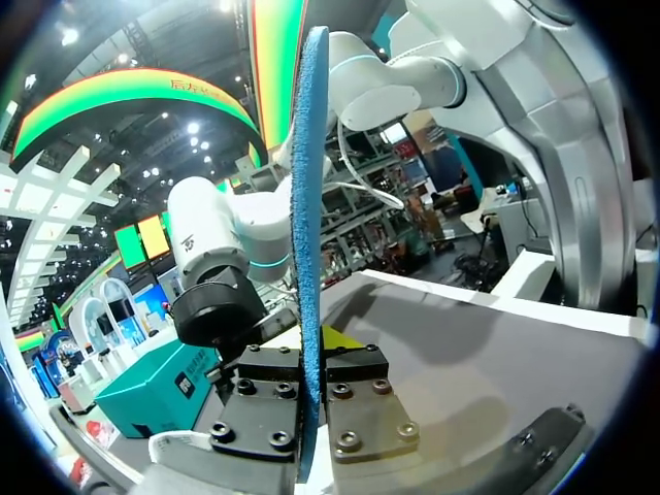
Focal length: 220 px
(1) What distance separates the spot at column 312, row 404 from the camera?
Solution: 0.076 m
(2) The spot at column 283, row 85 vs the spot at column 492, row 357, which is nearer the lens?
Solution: the spot at column 492, row 357
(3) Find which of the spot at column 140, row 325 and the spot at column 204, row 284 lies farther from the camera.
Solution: the spot at column 140, row 325
